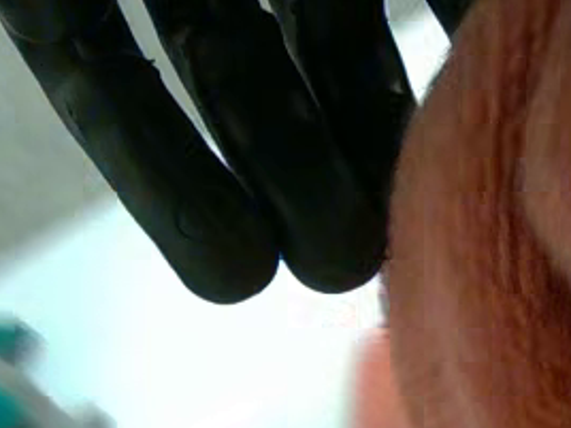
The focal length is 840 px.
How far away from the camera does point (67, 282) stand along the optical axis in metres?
0.603

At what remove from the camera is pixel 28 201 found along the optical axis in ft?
2.342

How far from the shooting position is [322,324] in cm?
39.9

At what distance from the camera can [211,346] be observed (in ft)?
1.422

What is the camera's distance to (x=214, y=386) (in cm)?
40.3

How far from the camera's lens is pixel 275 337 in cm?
41.1
